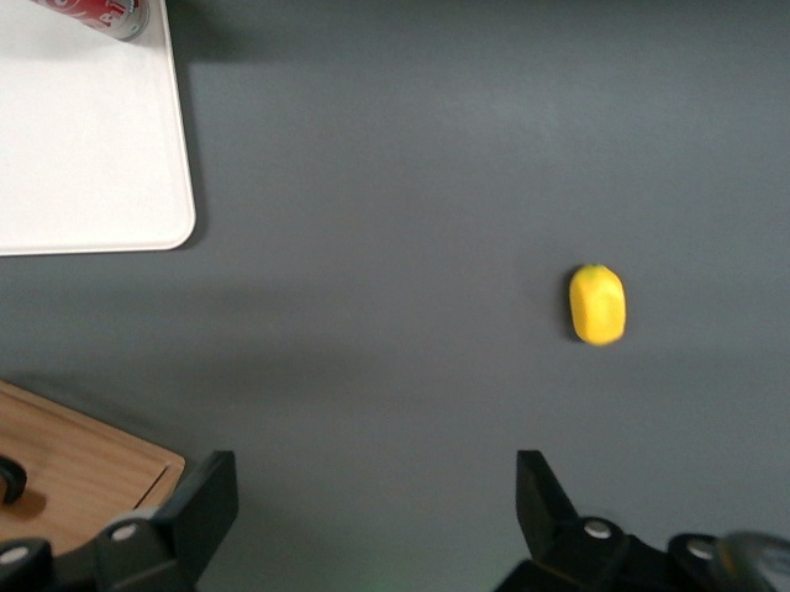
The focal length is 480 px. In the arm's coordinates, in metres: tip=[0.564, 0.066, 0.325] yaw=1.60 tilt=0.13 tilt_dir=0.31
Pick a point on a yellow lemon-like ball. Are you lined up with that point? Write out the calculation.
Yellow lemon-like ball: pixel (598, 305)
Spot straight below the gripper: (379, 267)
Error right in the image ≈ 0.205 m
Error up in the image ≈ -0.034 m
Image right, in the arm's axes = (cos(yaw), sin(yaw)) = (cos(1.60), sin(1.60)) = (-0.029, 1.000)
Image up, in the arm's axes = (-sin(yaw), cos(yaw)) = (-1.000, -0.029)
Move = error right · image right + error up · image up = 0.205 · (-0.029, 1.000) + (-0.034) · (-1.000, -0.029) = (0.028, 0.206) m
Goal = tip + move = (0.564, 0.066) + (0.028, 0.206) = (0.592, 0.272) m
Distance to move = √(0.028² + 0.206²) = 0.208 m
Lined up (within 0.02 m)? 0.208 ≥ 0.02, so no
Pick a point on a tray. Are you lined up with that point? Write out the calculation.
Tray: pixel (87, 148)
Spot straight below the gripper: (379, 267)
Error right in the image ≈ -0.268 m
Error up in the image ≈ 0.120 m
Image right, in the arm's axes = (cos(yaw), sin(yaw)) = (cos(1.60), sin(1.60)) = (-0.029, 1.000)
Image up, in the arm's axes = (-sin(yaw), cos(yaw)) = (-1.000, -0.029)
Move = error right · image right + error up · image up = -0.268 · (-0.029, 1.000) + 0.120 · (-1.000, -0.029) = (-0.112, -0.271) m
Goal = tip + move = (0.564, 0.066) + (-0.112, -0.271) = (0.452, -0.205) m
Distance to move = √((-0.112)² + (-0.271)²) = 0.293 m
Lined up (within 0.02 m)? 0.293 ≥ 0.02, so no
